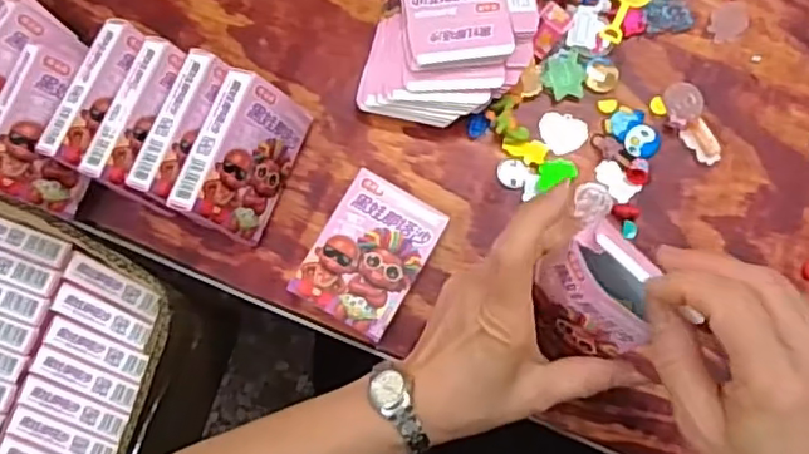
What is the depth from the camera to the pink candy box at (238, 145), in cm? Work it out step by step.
Edge pixels: (276, 87), (209, 227)
Physical span across the line of sight ≈ 9.7 cm
Apparent span = √((276 − 209)² + (227 − 87)²) = 155 px
Focal length ≈ 760 px
Distance from the camera = focal length × physical span / apparent span = 760 × 9.7 / 155 = 47.6 cm
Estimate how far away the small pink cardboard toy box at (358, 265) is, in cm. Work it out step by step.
Edge pixels: (406, 191), (331, 315)
Physical span across the line of sight ≈ 9.3 cm
Apparent span = √((406 − 331)² + (315 − 191)²) = 145 px
Distance from the camera = focal length × physical span / apparent span = 760 × 9.3 / 145 = 48.7 cm
